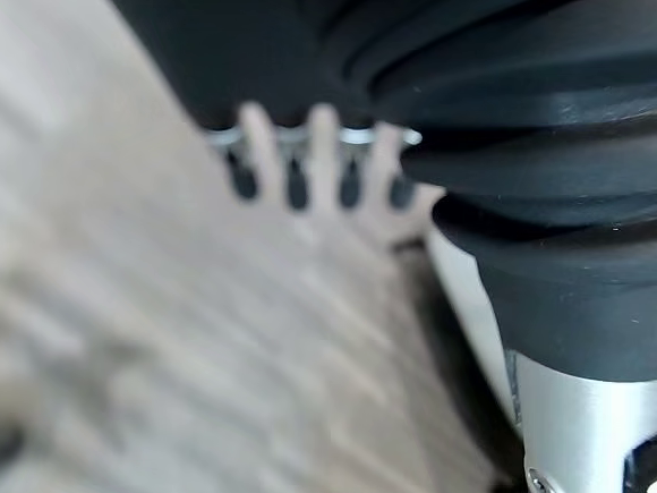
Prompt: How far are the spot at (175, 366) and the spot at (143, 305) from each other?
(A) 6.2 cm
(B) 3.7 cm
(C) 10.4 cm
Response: (C) 10.4 cm

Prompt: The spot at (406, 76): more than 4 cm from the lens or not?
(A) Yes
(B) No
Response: (A) Yes

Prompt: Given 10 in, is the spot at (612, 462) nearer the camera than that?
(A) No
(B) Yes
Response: (B) Yes

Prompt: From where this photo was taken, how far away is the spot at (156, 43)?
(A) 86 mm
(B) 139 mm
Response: (A) 86 mm

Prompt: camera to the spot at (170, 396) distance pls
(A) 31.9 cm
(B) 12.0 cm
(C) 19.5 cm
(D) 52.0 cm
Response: (D) 52.0 cm

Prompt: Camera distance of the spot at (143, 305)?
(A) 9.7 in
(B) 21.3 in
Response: (B) 21.3 in

